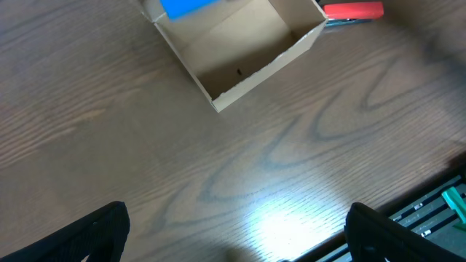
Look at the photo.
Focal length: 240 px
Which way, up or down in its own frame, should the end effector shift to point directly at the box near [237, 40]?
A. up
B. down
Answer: A
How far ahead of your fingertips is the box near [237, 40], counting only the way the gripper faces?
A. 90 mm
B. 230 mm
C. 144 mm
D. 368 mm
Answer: D
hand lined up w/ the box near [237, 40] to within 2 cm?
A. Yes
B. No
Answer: B
